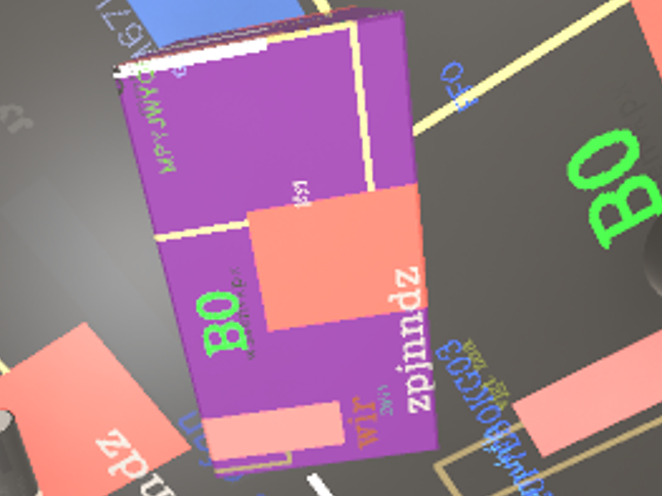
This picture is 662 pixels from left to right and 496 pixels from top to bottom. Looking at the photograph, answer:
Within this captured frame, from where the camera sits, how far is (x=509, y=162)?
248mm

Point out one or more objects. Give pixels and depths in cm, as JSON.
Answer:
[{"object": "box", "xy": [290, 235], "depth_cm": 14.6}]

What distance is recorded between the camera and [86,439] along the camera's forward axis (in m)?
0.272

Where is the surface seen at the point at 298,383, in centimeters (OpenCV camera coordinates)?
(-0.8, 3.2, 15.8)

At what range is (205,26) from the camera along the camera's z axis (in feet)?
0.738

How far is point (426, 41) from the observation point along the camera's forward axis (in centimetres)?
23.3

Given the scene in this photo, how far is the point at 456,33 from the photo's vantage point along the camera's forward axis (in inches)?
9.17

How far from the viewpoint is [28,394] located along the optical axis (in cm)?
26.3

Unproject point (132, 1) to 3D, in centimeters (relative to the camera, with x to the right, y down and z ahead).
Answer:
(-6.5, -7.8, 22.1)

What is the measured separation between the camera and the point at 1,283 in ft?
0.810

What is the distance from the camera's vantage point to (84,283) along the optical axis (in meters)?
0.250
